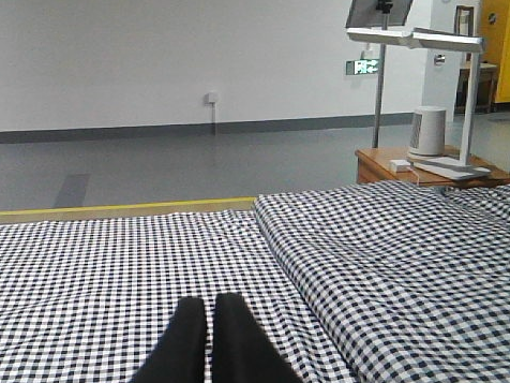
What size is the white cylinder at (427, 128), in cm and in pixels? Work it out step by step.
Actual size: about 18.2 cm
Edges: (426, 155), (428, 106)
Size in pixels = sqrt((428 - 426)^2 + (155 - 106)^2) = 49 px
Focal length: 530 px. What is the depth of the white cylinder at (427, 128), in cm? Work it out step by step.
Depth = focal length * actual size / size in pixels = 530 * 18.2 / 49 = 196.9 cm
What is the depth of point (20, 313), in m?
1.036
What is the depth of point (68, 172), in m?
3.760
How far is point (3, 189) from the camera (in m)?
3.440
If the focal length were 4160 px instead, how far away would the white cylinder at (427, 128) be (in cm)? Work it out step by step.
Depth = focal length * actual size / size in pixels = 4160 * 18.2 / 49 = 1545.1 cm
